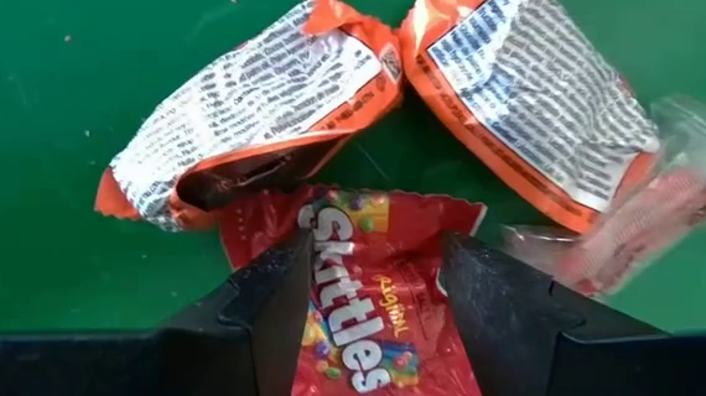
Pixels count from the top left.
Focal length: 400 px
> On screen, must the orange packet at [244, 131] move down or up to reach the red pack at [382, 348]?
down
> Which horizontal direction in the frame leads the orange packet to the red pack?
right
